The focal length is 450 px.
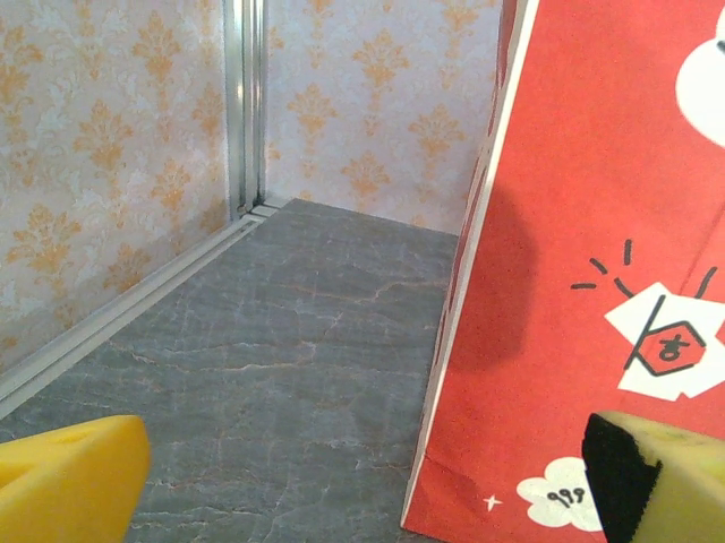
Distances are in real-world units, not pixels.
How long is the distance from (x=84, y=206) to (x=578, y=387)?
0.365 metres

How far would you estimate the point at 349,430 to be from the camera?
0.247 m

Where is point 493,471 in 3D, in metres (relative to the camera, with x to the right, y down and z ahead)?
(0.050, 0.073, 0.162)

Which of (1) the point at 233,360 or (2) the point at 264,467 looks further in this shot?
(1) the point at 233,360

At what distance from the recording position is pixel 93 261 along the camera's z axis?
37.1 cm

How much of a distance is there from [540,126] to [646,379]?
0.081 m

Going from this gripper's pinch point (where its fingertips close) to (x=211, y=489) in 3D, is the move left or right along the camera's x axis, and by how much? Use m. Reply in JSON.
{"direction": "left", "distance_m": 0.070}

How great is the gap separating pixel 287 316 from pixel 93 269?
0.178m

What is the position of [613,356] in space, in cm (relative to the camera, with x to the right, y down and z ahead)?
(7.5, 2.5, 12.9)

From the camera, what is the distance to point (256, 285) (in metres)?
0.362

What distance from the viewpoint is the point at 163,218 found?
443mm

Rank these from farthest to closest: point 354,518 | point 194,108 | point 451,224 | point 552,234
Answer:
point 451,224 → point 194,108 → point 354,518 → point 552,234

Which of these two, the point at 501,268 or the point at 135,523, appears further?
the point at 135,523

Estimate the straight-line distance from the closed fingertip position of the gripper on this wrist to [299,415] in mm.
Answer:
169

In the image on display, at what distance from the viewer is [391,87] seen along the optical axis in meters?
0.470

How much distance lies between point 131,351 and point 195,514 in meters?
0.125

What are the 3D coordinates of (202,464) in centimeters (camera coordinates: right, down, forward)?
(-7.7, 9.5, 22.0)

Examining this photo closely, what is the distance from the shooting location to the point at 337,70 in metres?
0.479

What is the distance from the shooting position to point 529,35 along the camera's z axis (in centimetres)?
10.4

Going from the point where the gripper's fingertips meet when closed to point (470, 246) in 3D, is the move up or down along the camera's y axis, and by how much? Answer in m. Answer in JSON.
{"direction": "up", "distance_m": 0.043}

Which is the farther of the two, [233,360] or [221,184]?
[221,184]

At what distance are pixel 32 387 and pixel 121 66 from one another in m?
0.249

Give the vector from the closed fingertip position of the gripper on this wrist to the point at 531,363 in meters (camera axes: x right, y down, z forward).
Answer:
(0.053, -0.006, 0.045)

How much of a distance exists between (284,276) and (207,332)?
0.298 feet

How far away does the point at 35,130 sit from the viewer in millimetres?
297

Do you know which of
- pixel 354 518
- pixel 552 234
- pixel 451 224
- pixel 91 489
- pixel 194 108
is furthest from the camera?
pixel 451 224

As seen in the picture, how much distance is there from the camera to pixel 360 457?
232mm
